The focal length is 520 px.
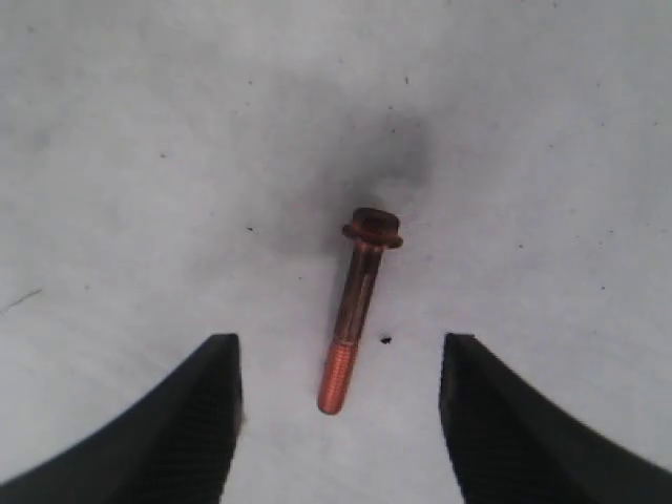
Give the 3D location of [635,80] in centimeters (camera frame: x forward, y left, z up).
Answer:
(19.0, -10.8, 5.4)

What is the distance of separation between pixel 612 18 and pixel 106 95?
17.4 cm

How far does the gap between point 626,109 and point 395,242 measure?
10.1 cm

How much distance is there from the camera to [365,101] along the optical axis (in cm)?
17.6

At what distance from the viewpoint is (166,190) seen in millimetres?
172

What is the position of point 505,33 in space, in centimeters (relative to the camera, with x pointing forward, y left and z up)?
(18.0, -5.8, 6.8)

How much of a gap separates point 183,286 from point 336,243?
0.055 m

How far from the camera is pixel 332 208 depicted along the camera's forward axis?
0.594 ft

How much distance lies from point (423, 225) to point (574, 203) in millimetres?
58

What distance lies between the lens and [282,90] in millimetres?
172

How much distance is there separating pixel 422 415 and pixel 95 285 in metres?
0.129

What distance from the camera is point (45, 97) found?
162 mm

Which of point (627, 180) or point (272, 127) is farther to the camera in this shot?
point (627, 180)

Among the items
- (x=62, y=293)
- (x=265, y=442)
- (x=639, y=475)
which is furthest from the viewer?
(x=265, y=442)

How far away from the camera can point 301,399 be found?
19.3 centimetres

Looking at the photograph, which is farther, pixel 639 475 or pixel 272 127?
pixel 272 127

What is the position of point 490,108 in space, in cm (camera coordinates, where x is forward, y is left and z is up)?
(18.3, -5.4, 4.3)

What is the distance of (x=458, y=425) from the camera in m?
0.105

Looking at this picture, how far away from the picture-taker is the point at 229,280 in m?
0.180

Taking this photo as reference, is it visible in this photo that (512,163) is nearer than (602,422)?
Yes

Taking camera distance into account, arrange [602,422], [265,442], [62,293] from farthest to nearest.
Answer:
[602,422] → [265,442] → [62,293]

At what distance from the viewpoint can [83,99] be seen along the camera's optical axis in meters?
0.163
